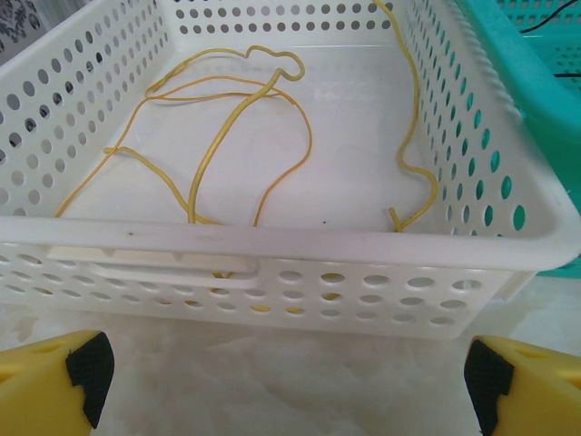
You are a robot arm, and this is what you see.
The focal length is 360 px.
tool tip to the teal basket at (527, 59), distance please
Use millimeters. 119
